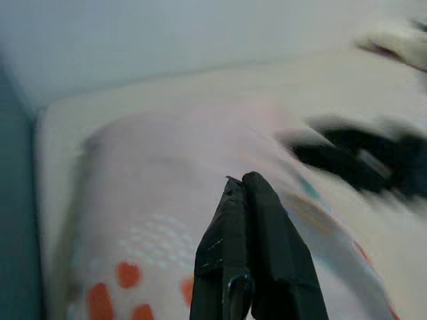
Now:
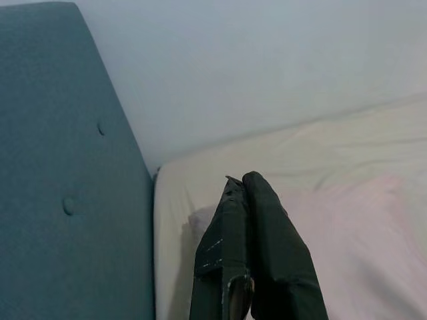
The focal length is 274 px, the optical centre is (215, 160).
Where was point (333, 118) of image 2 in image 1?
[233, 70]
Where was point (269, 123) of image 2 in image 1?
[172, 65]
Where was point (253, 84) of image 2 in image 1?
[157, 20]
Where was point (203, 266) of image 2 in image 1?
on the gripper
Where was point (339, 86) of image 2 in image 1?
[239, 38]
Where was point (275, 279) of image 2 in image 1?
on the gripper
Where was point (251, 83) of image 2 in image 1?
[155, 19]
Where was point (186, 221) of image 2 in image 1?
[80, 157]
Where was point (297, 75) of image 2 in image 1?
[201, 19]
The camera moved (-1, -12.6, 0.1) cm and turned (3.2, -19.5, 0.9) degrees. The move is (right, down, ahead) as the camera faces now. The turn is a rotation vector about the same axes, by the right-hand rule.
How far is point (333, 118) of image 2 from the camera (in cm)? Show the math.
Same point in image 1: (233, 70)
Lens distortion: small
Without the rotation = (233, 70) rotated by (-3.2, 19.5, -0.9) degrees = (330, 79)
Disparity in y = 79 - 118 = -39 px
Pixels from centre = 79 - 160 = -81 px
Depth = (focal length * move down - pixels from centre * move ahead) / disparity = (274 * (-12.6) - (-81) * 0.1) / (-39) = (-3452.4 - (-8.1)) / (-39) = -3444.3 / (-39) = 88.3 cm
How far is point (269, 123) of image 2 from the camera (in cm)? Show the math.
Same point in image 1: (172, 65)
Lens distortion: small
Without the rotation = (172, 65) rotated by (-3.2, 19.5, -0.9) degrees = (265, 82)
Disparity in y = 82 - 123 = -41 px
Pixels from centre = 82 - 160 = -78 px
Depth = (focal length * move down - pixels from centre * move ahead) / disparity = (274 * (-12.6) - (-78) * 0.1) / (-41) = (-3452.4 - (-7.8)) / (-41) = -3444.6 / (-41) = 84.0 cm
